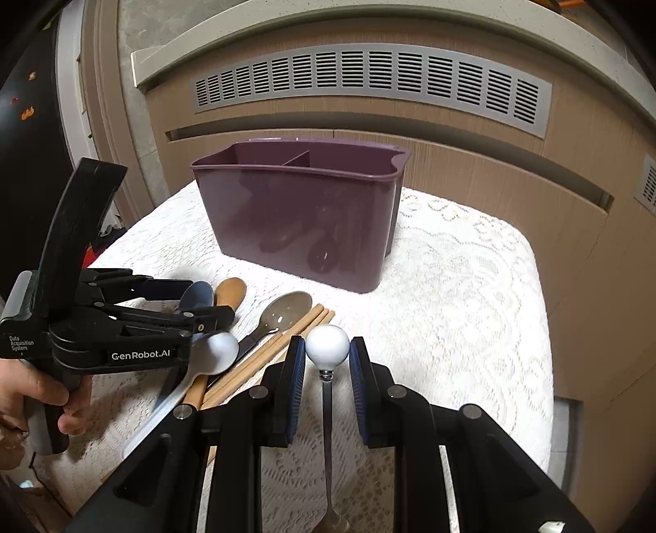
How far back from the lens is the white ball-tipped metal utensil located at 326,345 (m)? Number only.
0.112
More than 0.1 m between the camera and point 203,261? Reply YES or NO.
YES.
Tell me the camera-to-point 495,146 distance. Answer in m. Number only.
0.238
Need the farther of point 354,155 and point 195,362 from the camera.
point 354,155
